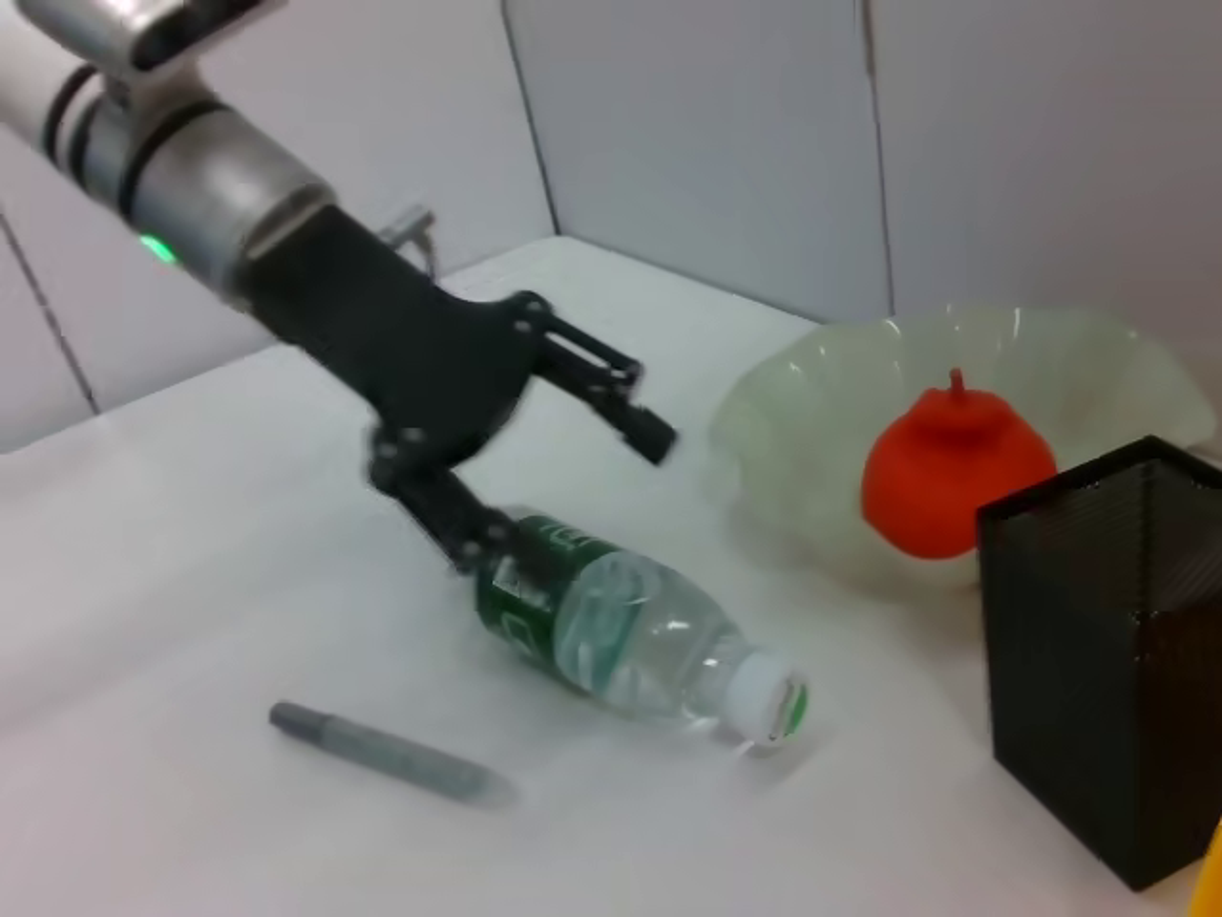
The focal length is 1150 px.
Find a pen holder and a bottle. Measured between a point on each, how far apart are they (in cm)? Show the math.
Pen holder: at (1100, 558), depth ≈ 36.0 cm
Bottle: at (625, 629), depth ≈ 44.4 cm
Gap in the image plane ≈ 15.1 cm
Depth gap = 44.4 − 36.0 = 8.4 cm
Total distance = √(gap in the image plane² + depth gap²) = √(15.1² + 8.4²) = 17.3 cm
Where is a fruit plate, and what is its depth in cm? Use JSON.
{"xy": [1096, 386], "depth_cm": 55.5}
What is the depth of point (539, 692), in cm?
49.7
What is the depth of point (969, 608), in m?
0.491
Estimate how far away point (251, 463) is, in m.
0.740
